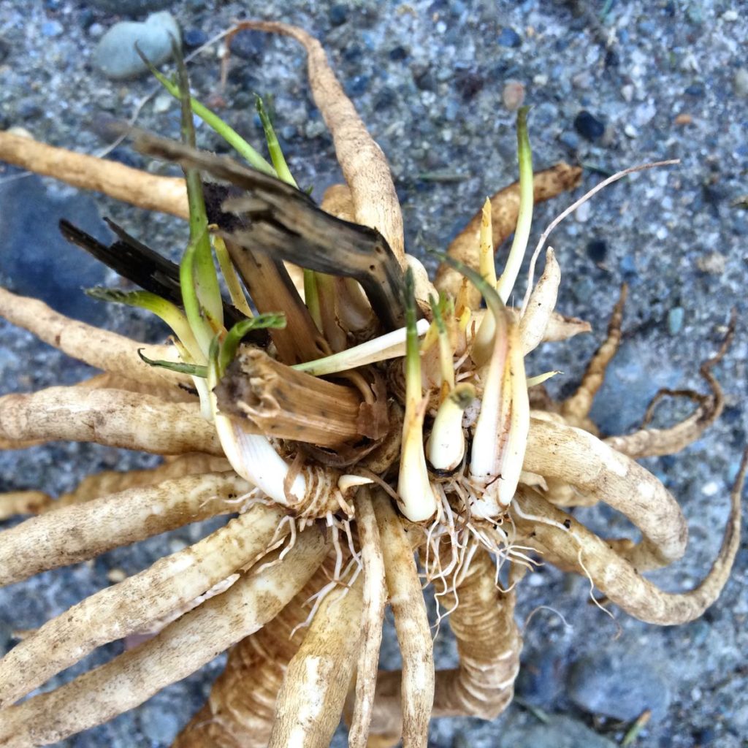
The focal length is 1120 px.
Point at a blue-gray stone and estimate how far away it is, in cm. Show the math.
Location: (618, 685)
Edge pixels: (569, 675), (669, 696)
Size in pixels = √((669 - 569)² + (696 - 675)²) = 102 px
Physical size ≈ 2.9 cm
Distance = focal length · physical size / size in pixels = 1120 · 2.9 / 102 = 31.8 cm
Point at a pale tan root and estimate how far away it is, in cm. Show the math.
Location: (348, 142)
Edge pixels: (283, 23), (402, 263)
Size in pixels = √((402 - 283)² + (263 - 23)²) = 268 px
Physical size ≈ 6.0 cm
Distance = focal length · physical size / size in pixels = 1120 · 6.0 / 268 = 25.1 cm
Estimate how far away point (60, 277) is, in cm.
31.3
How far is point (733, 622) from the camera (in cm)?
32.1
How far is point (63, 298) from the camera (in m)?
0.315
